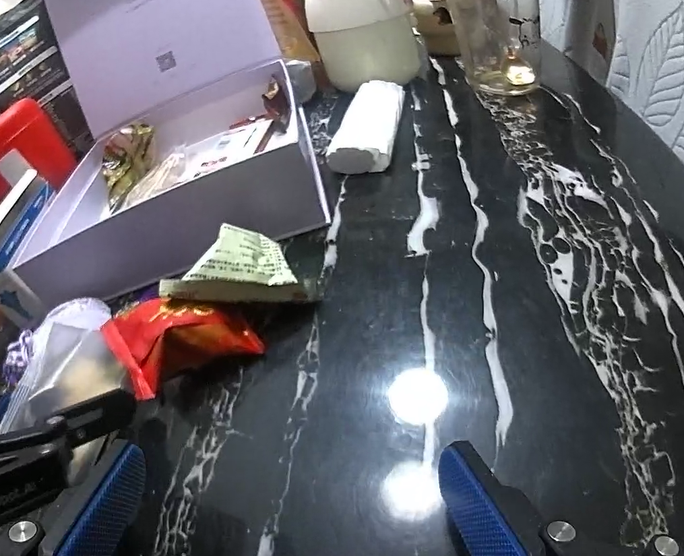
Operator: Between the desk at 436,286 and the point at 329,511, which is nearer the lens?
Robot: The point at 329,511.
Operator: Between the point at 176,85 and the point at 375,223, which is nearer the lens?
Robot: The point at 375,223.
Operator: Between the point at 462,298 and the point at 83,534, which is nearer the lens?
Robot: The point at 83,534.
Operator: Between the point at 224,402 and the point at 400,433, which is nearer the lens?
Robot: The point at 400,433.
